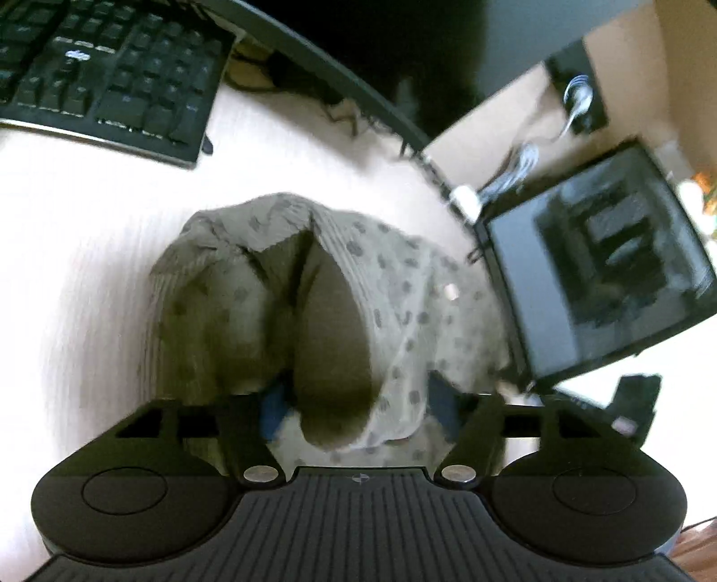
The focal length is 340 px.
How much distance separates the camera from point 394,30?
17.8cm

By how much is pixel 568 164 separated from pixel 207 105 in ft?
2.202

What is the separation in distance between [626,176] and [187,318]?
662mm

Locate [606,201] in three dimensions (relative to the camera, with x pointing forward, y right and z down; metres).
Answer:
(0.454, 0.434, -0.179)

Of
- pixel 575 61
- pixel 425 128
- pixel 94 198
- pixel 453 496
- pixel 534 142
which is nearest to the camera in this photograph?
pixel 453 496

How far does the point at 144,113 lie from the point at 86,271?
100 millimetres

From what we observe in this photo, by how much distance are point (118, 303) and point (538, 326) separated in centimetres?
57.0

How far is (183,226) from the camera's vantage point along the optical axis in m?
0.169

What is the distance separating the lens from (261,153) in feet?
0.846

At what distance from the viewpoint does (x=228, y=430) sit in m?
0.077

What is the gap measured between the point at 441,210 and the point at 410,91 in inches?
12.85

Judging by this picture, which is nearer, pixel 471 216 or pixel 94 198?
pixel 94 198

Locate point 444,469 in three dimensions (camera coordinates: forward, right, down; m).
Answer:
(0.063, 0.018, 0.035)

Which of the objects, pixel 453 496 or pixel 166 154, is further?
pixel 166 154

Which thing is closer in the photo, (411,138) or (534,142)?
(411,138)

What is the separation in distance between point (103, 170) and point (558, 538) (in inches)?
9.53

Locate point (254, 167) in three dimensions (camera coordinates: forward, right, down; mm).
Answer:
(246, -83, -109)

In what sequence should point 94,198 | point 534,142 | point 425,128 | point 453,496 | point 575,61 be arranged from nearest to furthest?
1. point 453,496
2. point 94,198
3. point 425,128
4. point 575,61
5. point 534,142

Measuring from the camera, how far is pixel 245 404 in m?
0.093

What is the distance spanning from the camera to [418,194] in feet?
1.597

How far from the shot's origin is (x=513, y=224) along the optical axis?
1.889 ft

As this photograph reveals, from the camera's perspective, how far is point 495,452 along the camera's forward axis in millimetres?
70

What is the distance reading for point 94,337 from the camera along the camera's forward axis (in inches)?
4.81
